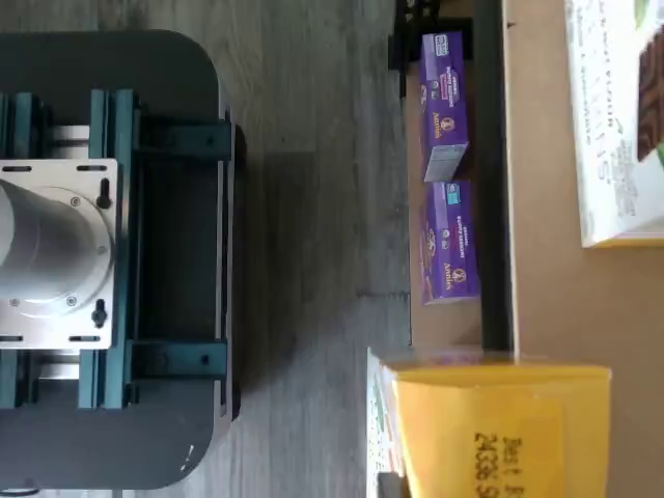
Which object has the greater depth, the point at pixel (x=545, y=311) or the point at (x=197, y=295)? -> the point at (x=197, y=295)
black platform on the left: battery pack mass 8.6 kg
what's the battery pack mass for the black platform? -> 8.6 kg
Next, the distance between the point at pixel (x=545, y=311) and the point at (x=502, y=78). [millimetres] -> about 109 mm
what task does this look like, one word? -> Stocking
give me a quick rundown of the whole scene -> It's a downward view over a grey wood-look floor, with a black platform on the left carrying teal rails and a silver cylindrical mount. On the right are brown shelf-like surfaces with two purple boxes and a larger white carton. A yellow box with printed text is close to the camera at the bottom.
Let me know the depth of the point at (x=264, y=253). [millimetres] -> about 1004 mm
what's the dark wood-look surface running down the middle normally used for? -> Flooring, for walking on
